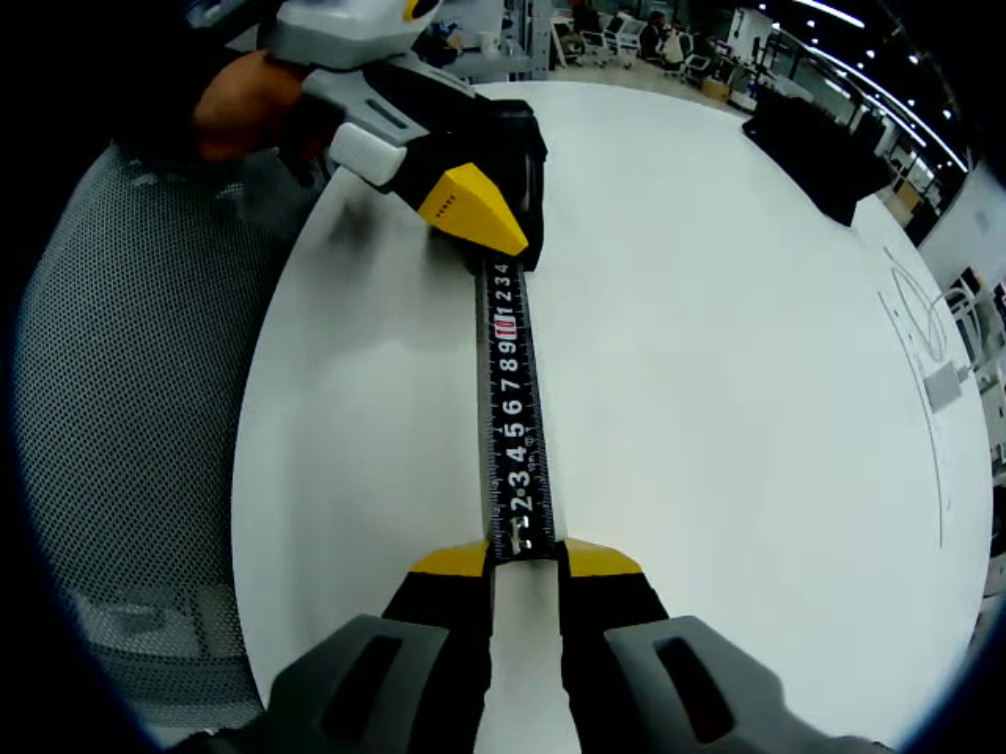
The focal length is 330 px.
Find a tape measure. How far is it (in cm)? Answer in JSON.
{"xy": [519, 495], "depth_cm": 12.1}
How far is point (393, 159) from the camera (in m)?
0.105
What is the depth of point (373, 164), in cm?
10.6
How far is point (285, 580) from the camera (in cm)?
11.5
